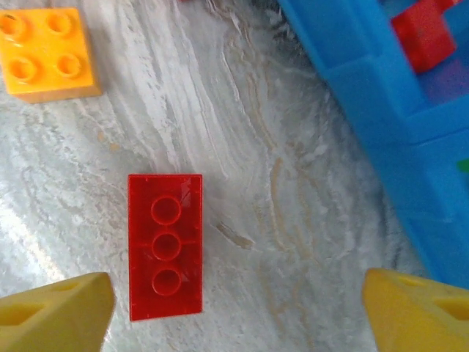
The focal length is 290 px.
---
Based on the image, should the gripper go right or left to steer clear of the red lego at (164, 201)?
right
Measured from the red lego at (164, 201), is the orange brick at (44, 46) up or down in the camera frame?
up
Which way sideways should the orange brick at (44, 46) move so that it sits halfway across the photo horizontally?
right
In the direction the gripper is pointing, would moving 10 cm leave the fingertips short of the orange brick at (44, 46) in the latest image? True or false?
false
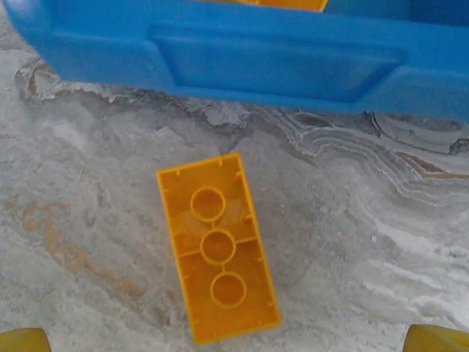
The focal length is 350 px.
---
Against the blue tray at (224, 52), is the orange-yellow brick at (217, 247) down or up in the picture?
down
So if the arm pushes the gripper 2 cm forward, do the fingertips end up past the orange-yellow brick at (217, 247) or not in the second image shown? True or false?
false
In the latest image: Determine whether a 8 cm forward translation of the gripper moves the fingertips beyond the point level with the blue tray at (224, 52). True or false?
true
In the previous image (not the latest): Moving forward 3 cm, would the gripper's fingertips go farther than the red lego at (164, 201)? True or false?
false
